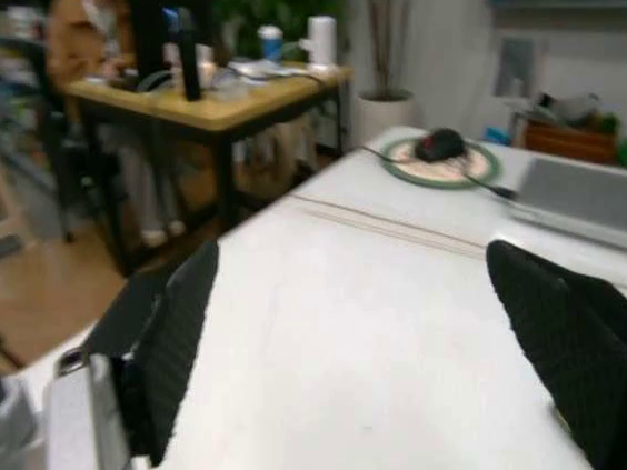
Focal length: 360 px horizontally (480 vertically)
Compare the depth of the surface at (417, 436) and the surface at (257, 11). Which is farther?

The surface at (257, 11).

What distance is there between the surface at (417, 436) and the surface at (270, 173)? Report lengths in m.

2.14m.

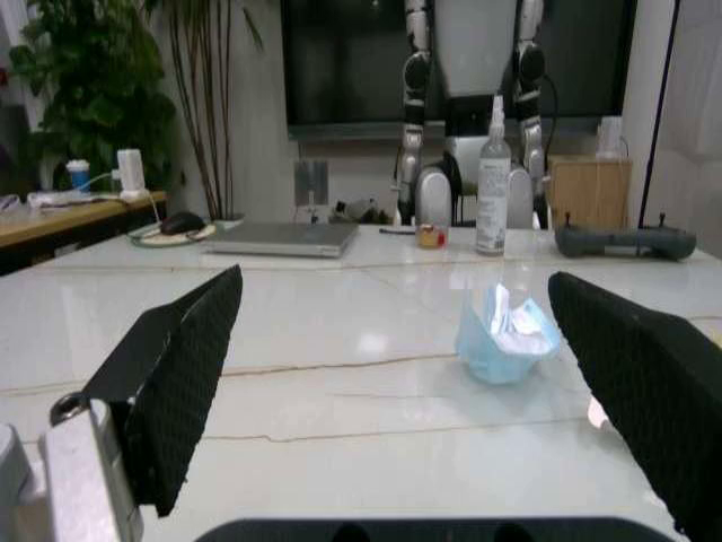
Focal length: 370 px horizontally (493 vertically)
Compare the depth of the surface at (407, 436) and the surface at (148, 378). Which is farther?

The surface at (407, 436).

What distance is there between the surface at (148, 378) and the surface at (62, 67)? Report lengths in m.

2.92m.

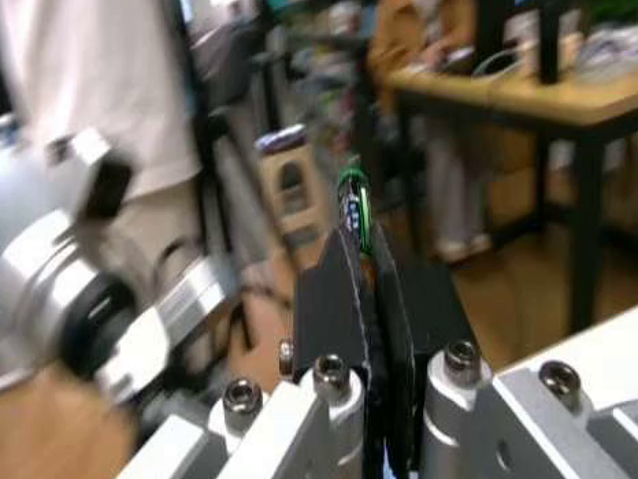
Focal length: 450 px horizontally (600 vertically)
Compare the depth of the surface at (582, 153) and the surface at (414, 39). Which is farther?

The surface at (414, 39).

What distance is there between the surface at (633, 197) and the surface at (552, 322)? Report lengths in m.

0.66m.

